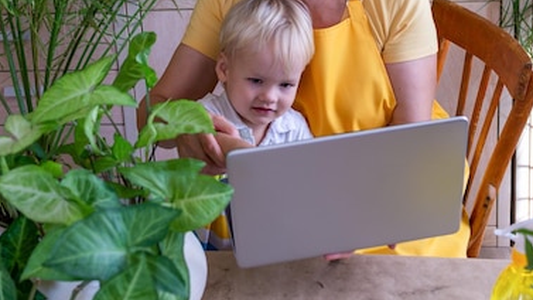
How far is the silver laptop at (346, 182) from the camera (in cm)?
120.9
